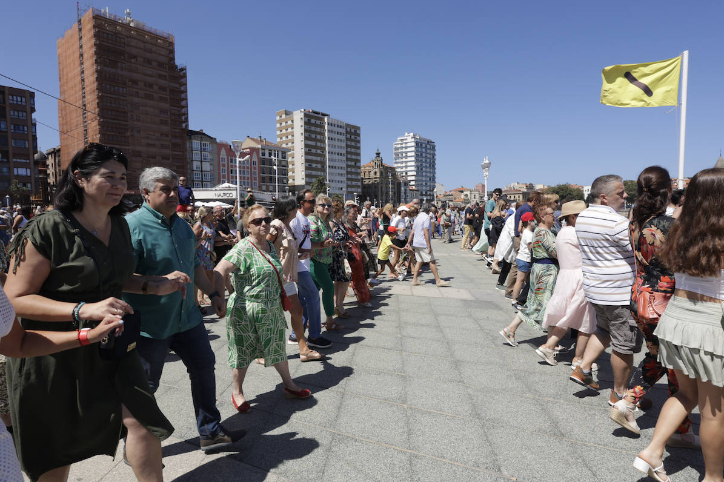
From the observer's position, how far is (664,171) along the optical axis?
116 inches

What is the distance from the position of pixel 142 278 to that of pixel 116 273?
26cm

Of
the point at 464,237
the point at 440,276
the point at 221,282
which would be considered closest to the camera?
the point at 221,282

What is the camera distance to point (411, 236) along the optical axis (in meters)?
9.11

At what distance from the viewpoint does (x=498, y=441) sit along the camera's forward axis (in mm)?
2904

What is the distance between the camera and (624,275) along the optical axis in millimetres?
3315

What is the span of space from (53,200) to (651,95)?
8.98 meters

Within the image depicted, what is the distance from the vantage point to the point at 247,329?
341cm

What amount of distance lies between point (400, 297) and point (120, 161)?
6353mm

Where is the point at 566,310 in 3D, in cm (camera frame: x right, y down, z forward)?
(201, 69, 410)

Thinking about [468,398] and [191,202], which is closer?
[468,398]

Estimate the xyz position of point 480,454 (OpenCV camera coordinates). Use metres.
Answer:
(0.78, 1.40, 2.76)

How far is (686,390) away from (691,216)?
3.33ft

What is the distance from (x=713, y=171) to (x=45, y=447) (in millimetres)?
3599

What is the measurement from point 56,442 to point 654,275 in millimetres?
3514

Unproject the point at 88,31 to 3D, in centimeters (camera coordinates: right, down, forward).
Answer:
(-3891, -2987, 6206)

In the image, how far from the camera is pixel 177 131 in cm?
7236

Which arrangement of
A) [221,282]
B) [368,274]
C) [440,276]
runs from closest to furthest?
[221,282] → [368,274] → [440,276]

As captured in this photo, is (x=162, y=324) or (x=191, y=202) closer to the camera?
(x=162, y=324)

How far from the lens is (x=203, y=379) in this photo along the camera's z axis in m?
2.84

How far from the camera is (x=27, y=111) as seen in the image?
221ft

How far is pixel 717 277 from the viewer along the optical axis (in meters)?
2.25

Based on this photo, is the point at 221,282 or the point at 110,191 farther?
the point at 221,282
